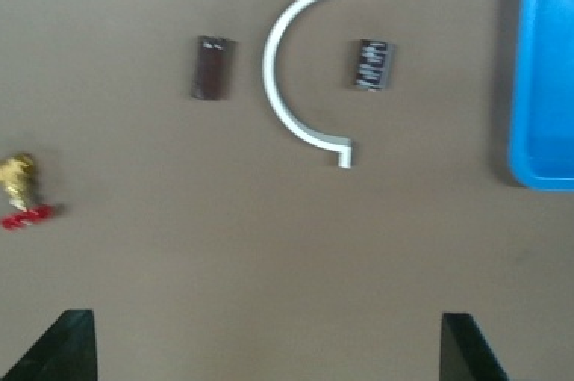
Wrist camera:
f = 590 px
Question: What distance lies between the brown cylinder at <212, 67> and the tips of the gripper?
Answer: about 0.436 m

